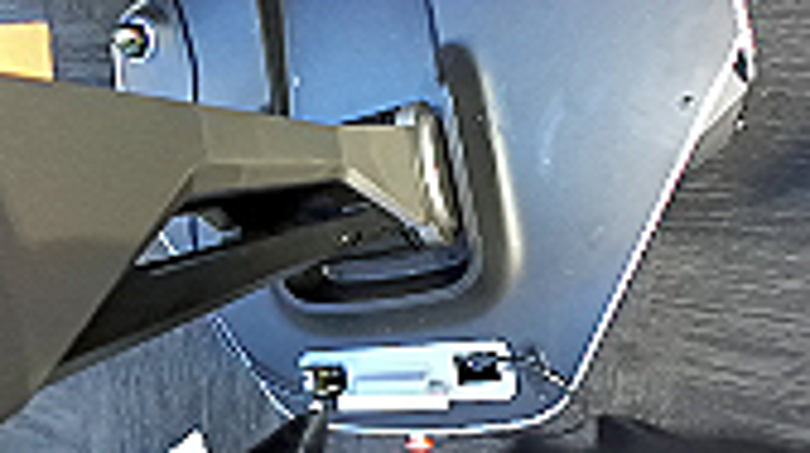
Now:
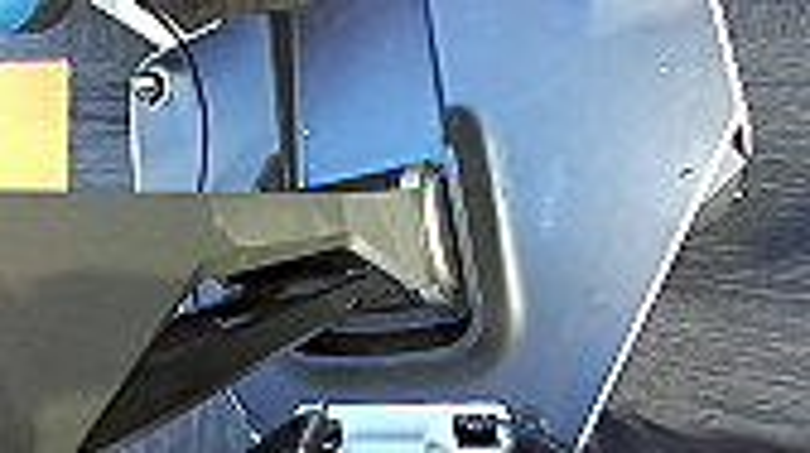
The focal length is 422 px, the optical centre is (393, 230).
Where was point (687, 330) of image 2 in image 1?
[683, 270]
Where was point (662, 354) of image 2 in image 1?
[659, 295]
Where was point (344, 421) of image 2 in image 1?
[348, 365]
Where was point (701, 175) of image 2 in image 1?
[701, 103]
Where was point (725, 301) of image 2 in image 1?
[721, 239]
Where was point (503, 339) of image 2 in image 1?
[503, 277]
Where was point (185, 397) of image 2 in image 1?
[183, 306]
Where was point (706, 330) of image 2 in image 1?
[701, 268]
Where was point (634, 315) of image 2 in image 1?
[634, 244]
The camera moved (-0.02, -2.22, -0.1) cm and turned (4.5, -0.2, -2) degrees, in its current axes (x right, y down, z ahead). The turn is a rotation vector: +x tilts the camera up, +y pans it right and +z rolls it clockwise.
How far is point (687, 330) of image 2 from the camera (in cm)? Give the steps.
In image 1: (683, 270)
Lens distortion: small
Without the rotation = (683, 270) rotated by (-4.5, 0.2, 2) degrees = (686, 314)
Shift in y = 314 - 330 = -16 px
Pixels from centre = 314 - 230 = 84 px
Depth = (focal length * move down - pixels from centre * move ahead) / shift = (422 * (-2.22) - 84 * (-0.1)) / (-16) = (-936.84 - (-8.4)) / (-16) = -928.44 / (-16) = 58.0 cm
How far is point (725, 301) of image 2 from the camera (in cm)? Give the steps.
In image 1: (721, 239)
Lens distortion: small
Without the rotation = (721, 239) rotated by (-4.5, 0.2, 2) degrees = (724, 284)
Shift in y = 284 - 301 = -17 px
Pixels from centre = 284 - 230 = 54 px
Depth = (focal length * move down - pixels from centre * move ahead) / shift = (422 * (-2.22) - 54 * (-0.1)) / (-17) = (-936.84 - (-5.4)) / (-17) = -931.44 / (-17) = 54.8 cm
